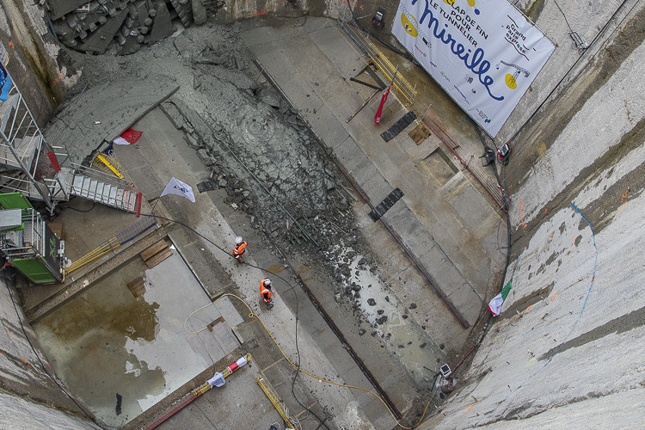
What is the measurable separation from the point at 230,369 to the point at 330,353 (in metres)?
1.84

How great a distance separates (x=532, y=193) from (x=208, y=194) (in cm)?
621

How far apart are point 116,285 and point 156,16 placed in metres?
5.96

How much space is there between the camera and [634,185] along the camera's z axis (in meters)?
9.05

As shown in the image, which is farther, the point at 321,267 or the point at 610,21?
the point at 321,267

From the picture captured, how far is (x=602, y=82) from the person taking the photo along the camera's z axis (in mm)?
10030

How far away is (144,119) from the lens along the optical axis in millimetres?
11850

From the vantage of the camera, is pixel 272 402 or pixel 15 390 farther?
pixel 272 402

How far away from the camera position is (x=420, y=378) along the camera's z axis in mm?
10975

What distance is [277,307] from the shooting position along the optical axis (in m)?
11.0

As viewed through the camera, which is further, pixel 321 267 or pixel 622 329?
pixel 321 267

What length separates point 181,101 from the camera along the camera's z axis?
1212 centimetres

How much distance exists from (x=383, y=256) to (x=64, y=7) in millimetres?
7975

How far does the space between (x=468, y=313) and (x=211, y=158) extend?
228 inches

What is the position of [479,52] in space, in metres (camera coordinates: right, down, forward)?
(3.00, -3.15, 11.49)

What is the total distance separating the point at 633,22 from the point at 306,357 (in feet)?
25.0

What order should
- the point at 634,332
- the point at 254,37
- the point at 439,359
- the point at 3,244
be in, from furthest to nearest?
the point at 254,37 → the point at 439,359 → the point at 3,244 → the point at 634,332

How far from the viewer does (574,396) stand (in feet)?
25.3

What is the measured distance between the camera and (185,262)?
10910mm

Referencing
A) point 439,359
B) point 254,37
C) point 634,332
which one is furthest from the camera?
point 254,37

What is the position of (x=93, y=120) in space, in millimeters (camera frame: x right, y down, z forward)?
(-4629, -1897, 11493)

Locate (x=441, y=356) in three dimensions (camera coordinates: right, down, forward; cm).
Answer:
(214, 256, 1119)

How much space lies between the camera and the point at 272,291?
11.1 meters
